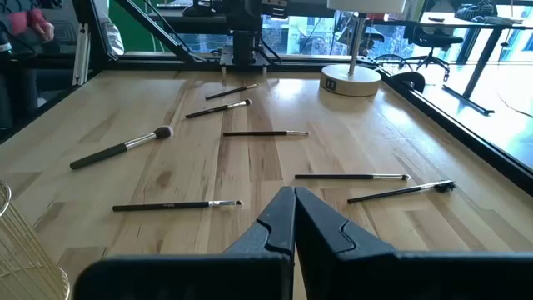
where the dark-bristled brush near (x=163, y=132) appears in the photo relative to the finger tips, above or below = above
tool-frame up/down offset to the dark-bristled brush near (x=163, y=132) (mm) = down by 66
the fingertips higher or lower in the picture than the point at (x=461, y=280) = higher
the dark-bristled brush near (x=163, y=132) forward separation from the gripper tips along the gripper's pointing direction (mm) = 306
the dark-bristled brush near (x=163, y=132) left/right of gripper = left
